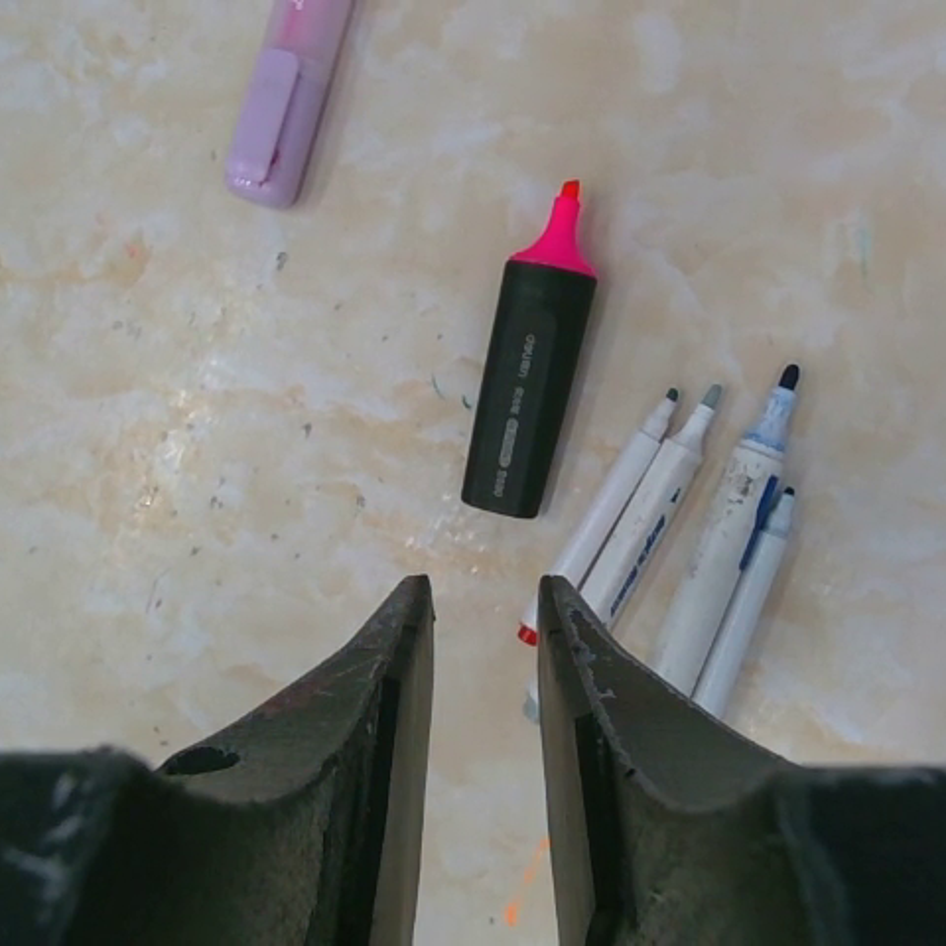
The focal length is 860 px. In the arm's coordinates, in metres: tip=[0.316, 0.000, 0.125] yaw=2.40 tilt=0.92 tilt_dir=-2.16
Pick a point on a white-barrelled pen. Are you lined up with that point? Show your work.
White-barrelled pen: pixel (738, 629)
Where the gripper would land if lowered vertically: (568, 559)
Error right in the image: about 0.049 m
Error up in the image: about -0.018 m
Image right, in the arm's axes = (cos(yaw), sin(yaw)) = (cos(2.40), sin(2.40)) = (-0.737, 0.675)
Image up, in the arm's axes = (-sin(yaw), cos(yaw)) = (-0.675, -0.737)
Move = error right * image right + error up * image up = 0.049 * (-0.737, 0.675) + (-0.018) * (-0.675, -0.737) = (-0.024, 0.046) m
Goal = tip + move = (0.316, 0.000) + (-0.024, 0.046) = (0.292, 0.046) m
Distance to move = sqrt((-0.024)^2 + 0.046^2) = 0.052 m
Lined up (within 0.02 m)? 0.052 >= 0.02, so no
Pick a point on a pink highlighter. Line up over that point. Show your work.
Pink highlighter: pixel (272, 138)
Where the gripper would land if lowered vertically: (568, 559)
Error right in the image: about -0.088 m
Error up in the image: about 0.129 m
Image right, in the arm's axes = (cos(yaw), sin(yaw)) = (cos(2.40), sin(2.40)) = (-0.737, 0.675)
Image up, in the arm's axes = (-sin(yaw), cos(yaw)) = (-0.675, -0.737)
Move = error right * image right + error up * image up = -0.088 * (-0.737, 0.675) + 0.129 * (-0.675, -0.737) = (-0.022, -0.154) m
Goal = tip + move = (0.316, 0.000) + (-0.022, -0.154) = (0.294, -0.154) m
Distance to move = sqrt((-0.022)^2 + (-0.154)^2) = 0.156 m
Already lined up (within 0.02 m)? 0.156 >= 0.02, so no
